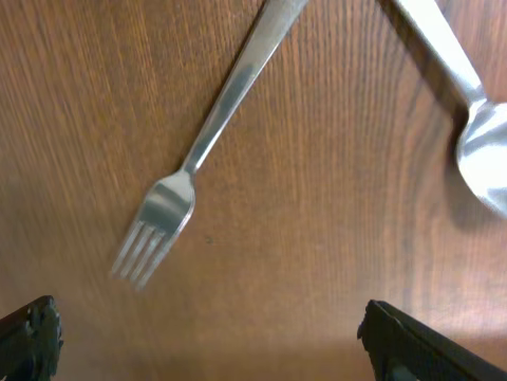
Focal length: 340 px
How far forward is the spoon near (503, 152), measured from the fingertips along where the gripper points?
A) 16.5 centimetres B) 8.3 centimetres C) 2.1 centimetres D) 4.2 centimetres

B

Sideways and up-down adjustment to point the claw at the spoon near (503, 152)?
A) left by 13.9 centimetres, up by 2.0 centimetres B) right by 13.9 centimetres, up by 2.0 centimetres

B

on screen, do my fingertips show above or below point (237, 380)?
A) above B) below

A

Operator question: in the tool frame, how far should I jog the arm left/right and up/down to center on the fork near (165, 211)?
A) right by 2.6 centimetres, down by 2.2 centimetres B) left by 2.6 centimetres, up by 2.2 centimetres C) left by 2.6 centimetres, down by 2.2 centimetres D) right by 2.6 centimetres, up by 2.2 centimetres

C

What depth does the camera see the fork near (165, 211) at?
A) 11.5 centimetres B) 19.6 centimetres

B

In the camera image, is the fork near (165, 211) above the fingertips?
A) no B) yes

B

